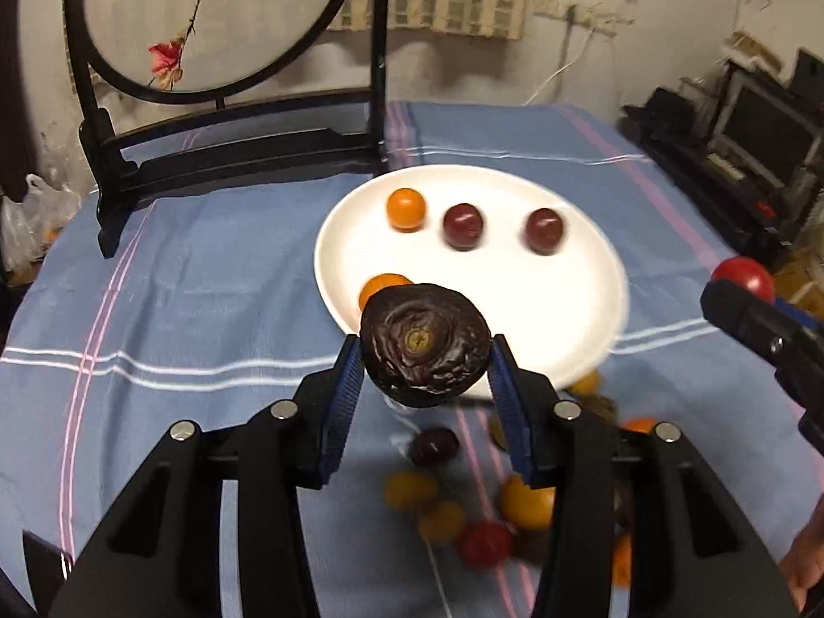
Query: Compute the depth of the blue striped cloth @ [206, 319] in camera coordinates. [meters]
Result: 0.237 meters
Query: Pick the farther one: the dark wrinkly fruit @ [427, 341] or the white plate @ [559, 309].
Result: the white plate
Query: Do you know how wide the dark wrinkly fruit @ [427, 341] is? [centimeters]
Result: 4.2 centimeters
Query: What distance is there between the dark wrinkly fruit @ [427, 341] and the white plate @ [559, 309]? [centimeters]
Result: 19.9 centimeters
